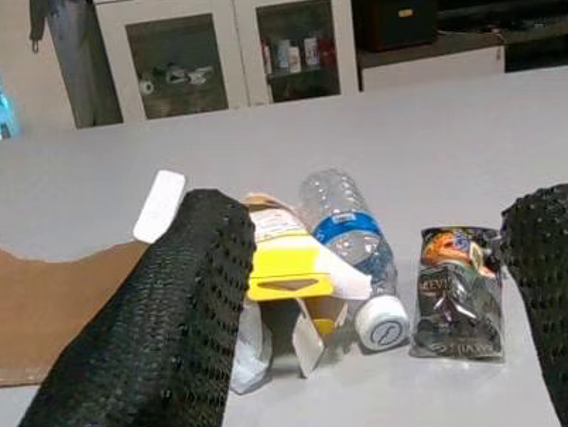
The estimated width of the dark snack packet at (461,291) is 5 cm.
The camera is separated from the dark snack packet at (461,291) by 32 cm.
